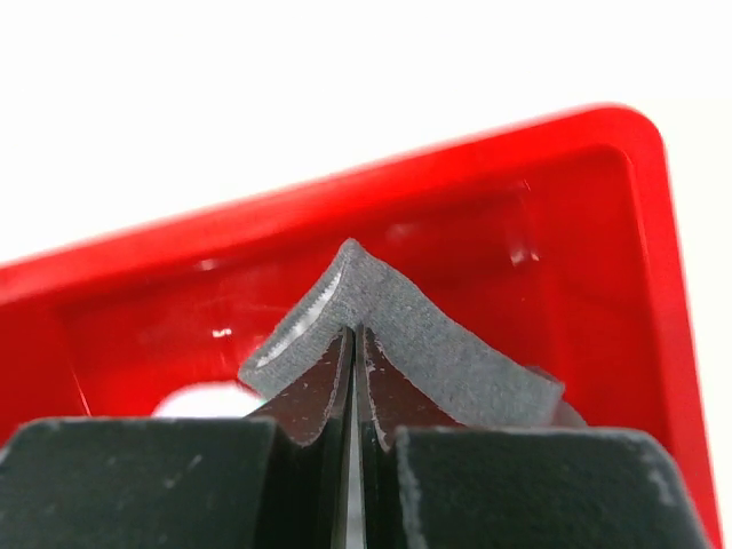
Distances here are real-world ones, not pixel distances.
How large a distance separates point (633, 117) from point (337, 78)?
0.128m

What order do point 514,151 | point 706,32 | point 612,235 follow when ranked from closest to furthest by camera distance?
point 514,151 → point 612,235 → point 706,32

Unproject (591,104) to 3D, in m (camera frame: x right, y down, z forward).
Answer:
(0.107, -0.082, 0.209)

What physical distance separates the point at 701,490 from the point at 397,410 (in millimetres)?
154

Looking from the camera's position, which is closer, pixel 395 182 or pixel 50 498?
pixel 50 498

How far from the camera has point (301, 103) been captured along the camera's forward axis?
21.2 cm

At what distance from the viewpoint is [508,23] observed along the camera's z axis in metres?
0.204

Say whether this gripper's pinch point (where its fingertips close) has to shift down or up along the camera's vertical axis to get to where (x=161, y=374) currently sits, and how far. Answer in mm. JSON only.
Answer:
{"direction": "down", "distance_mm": 30}

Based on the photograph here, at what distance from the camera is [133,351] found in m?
0.232

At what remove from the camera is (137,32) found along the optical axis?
208mm

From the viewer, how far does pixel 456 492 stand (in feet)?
0.101

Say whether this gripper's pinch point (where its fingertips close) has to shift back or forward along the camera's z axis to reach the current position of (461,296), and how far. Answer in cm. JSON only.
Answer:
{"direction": "forward", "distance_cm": 7.6}

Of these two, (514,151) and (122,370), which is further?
(122,370)

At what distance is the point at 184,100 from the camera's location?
0.213 m

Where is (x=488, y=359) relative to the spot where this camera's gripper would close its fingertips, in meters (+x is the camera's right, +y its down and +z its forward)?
(0.047, 0.009, 0.009)

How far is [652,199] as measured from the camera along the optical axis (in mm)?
144

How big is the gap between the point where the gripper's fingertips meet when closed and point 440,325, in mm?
30

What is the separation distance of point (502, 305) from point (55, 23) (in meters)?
0.254

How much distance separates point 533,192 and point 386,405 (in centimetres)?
16.4

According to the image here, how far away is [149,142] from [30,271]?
0.093 m

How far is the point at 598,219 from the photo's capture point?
0.170 m

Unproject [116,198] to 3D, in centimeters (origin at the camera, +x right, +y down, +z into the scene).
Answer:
(-12.5, -4.0, 22.3)

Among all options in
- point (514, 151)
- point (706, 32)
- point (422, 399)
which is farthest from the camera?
point (706, 32)

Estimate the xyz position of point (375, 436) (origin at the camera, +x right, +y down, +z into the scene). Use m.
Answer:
(0.001, 0.023, 0.065)

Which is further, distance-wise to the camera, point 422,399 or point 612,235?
point 612,235

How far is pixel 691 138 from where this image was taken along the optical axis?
21.1 centimetres
